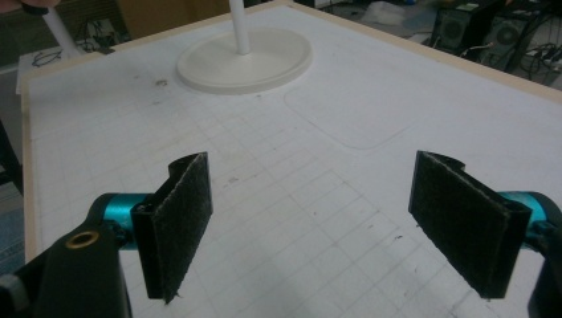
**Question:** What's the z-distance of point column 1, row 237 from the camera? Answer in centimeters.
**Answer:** ~32.2 cm

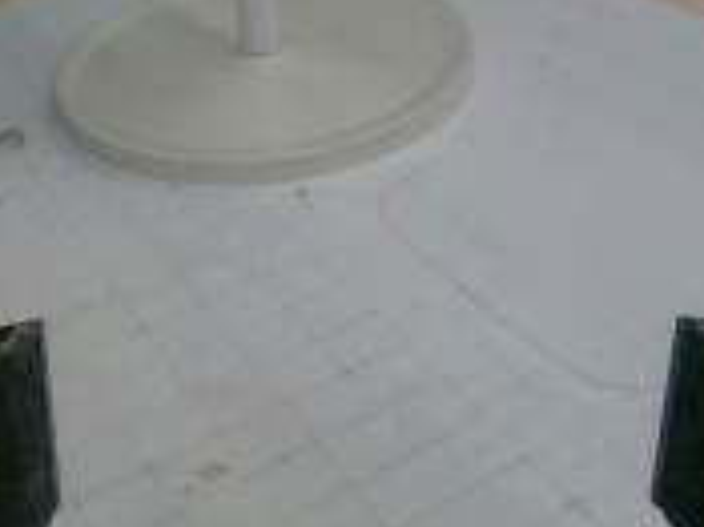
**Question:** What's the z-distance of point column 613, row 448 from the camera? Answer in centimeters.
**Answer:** ~25.6 cm

